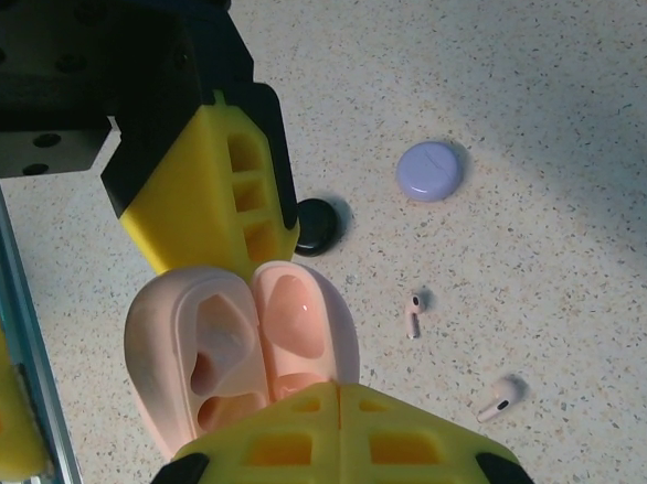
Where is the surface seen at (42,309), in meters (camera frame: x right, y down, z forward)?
(-0.286, 0.069, 0.442)

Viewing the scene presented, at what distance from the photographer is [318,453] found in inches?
2.49

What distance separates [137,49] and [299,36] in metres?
0.38

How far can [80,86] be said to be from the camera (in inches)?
4.33

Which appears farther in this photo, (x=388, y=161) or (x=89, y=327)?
(x=89, y=327)

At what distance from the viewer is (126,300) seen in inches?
16.12

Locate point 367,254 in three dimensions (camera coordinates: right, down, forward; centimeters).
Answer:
(3.5, 1.0, 34.2)

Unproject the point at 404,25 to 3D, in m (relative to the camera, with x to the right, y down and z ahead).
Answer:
(0.077, -0.206, 0.408)

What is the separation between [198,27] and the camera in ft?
0.35

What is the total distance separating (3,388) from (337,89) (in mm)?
385

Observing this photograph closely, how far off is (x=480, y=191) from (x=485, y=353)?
0.12 meters

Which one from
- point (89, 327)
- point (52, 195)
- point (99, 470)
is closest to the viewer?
point (99, 470)

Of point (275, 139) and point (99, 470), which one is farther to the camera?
point (99, 470)

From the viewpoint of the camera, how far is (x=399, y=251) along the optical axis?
334 mm

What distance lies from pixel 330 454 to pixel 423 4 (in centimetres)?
44.2

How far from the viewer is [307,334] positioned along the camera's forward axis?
0.299 ft

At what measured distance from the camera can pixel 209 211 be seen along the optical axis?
0.11 metres

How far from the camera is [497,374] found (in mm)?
281

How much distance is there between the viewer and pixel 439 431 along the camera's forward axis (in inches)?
2.68

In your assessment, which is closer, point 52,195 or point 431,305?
point 431,305

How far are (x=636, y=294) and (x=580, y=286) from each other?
0.106ft

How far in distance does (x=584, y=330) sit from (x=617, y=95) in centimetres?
18.0

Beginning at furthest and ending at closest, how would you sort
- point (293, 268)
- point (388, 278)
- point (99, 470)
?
point (99, 470), point (388, 278), point (293, 268)
